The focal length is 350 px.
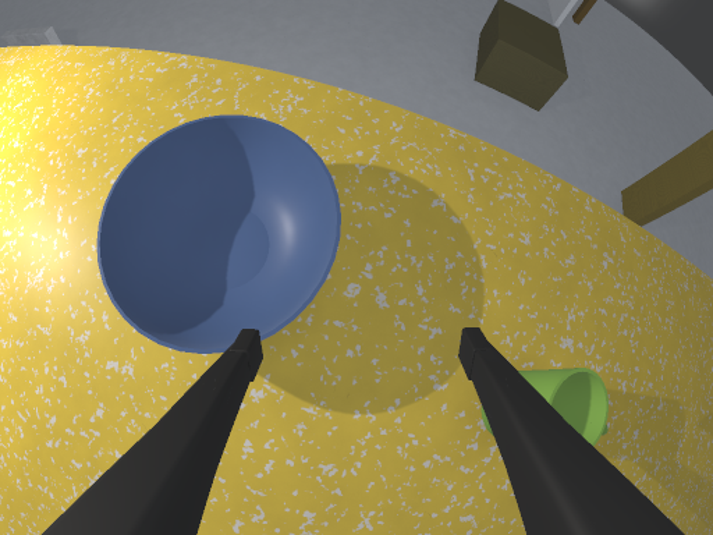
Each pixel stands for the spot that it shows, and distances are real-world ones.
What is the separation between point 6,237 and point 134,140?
0.201m

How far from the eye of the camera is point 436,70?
151.8 cm

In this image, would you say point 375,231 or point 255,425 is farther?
point 375,231

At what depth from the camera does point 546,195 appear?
373 mm

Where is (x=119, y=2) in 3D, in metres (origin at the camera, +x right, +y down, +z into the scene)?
(-1.552, -1.734, 1.428)

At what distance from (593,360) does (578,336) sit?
0.038 m

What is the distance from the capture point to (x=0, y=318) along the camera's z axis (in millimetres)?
236

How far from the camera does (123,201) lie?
0.797ft

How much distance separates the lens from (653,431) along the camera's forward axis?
0.312m

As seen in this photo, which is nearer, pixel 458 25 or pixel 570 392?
pixel 570 392

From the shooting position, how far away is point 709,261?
1584mm

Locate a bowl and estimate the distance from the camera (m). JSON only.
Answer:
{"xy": [217, 233], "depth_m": 0.297}

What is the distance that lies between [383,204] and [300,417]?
0.688 ft

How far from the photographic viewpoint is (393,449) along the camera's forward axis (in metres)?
0.272

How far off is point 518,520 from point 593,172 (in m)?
1.840

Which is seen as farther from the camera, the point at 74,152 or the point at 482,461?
the point at 74,152

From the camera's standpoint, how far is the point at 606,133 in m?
1.652

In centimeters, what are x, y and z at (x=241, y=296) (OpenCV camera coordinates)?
(-9.7, 2.4, 28.4)
